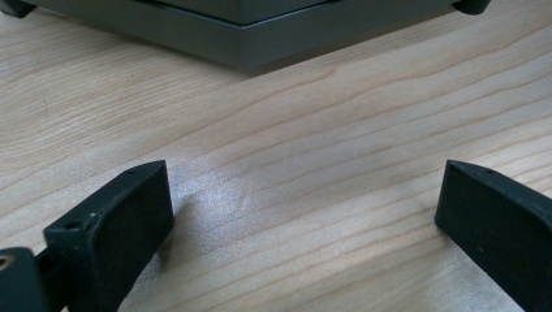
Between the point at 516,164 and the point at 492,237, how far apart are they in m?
0.08

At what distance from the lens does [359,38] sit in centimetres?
17.3

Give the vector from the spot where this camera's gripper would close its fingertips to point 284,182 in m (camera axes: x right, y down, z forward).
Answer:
(-0.006, 0.005, 0.016)

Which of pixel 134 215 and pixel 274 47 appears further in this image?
pixel 274 47

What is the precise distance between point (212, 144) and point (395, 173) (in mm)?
88

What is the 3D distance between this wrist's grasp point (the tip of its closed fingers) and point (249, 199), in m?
0.03

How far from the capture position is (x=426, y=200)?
12.5 centimetres

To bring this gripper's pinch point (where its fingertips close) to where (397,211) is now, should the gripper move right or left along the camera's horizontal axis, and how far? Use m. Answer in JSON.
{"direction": "right", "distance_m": 0.044}

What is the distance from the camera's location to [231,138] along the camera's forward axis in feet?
0.46

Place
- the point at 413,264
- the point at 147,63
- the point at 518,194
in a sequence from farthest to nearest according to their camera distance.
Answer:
1. the point at 147,63
2. the point at 413,264
3. the point at 518,194

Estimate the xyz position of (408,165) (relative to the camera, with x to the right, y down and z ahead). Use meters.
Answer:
(0.062, 0.004, 0.133)

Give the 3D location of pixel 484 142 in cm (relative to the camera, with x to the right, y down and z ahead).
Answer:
(10.2, -0.7, 13.7)

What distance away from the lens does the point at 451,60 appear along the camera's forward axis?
16.2 cm

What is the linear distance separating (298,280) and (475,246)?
6.2 cm

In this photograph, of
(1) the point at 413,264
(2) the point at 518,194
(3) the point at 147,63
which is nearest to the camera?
(2) the point at 518,194

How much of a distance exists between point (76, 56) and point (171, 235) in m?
0.13

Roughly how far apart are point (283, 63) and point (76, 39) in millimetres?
132

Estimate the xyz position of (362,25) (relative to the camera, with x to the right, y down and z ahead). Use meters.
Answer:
(0.049, -0.074, 0.158)

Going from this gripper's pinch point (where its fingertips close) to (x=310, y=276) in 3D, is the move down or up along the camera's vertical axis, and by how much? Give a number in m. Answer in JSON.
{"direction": "down", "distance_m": 0.040}

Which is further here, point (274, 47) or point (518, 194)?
point (274, 47)

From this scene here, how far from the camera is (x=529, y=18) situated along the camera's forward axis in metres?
0.18

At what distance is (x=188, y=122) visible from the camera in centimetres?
14.4

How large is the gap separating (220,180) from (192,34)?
78 millimetres

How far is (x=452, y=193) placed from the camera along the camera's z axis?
0.289 ft

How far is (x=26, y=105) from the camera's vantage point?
153 millimetres

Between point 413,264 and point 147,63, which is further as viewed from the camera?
point 147,63

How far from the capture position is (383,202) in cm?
12.5
